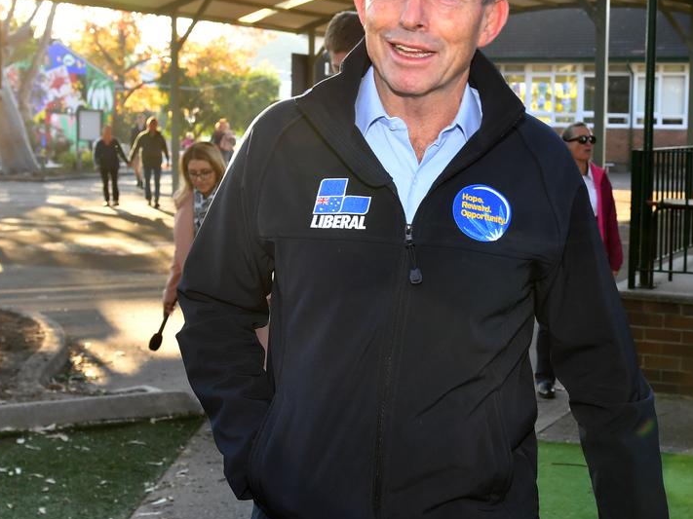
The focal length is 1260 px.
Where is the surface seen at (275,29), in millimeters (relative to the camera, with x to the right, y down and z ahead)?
(-1485, -4803, 26185)

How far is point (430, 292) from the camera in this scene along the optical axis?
2201 mm

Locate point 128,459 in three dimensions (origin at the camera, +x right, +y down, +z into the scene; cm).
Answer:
(-117, 107, 680)

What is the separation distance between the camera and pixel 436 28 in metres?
2.35

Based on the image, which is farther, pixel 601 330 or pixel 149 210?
pixel 149 210

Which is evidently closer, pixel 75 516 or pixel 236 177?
pixel 236 177

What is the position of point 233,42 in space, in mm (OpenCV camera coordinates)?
(-6180, -11888, 68618)

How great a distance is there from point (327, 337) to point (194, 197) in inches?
223

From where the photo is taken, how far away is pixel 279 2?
23.1 m

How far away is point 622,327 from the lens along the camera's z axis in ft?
7.82

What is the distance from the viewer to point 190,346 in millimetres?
2480

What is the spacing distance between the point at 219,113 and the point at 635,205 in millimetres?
53575

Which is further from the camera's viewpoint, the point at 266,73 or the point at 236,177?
the point at 266,73

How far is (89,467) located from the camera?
6.60m

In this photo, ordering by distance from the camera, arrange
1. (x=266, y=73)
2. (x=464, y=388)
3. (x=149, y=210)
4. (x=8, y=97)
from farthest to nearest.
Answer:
(x=266, y=73) > (x=8, y=97) > (x=149, y=210) > (x=464, y=388)

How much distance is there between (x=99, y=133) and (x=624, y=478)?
178ft

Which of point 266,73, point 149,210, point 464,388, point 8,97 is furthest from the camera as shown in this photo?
point 266,73

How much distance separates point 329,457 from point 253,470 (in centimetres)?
18

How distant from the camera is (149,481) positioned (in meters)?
6.42

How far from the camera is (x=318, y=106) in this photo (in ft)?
7.90

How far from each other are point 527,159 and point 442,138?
179 mm

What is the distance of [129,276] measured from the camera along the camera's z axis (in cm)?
1491

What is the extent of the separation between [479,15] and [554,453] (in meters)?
4.98
